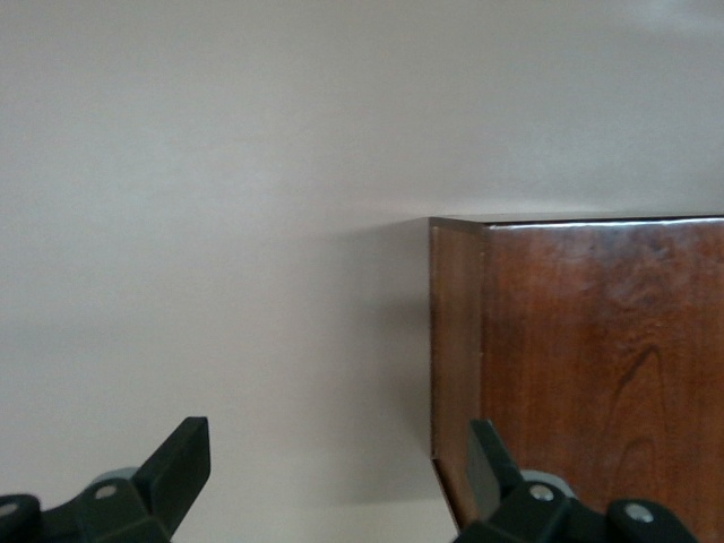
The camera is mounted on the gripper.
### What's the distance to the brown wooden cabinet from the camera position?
around 38.9 cm

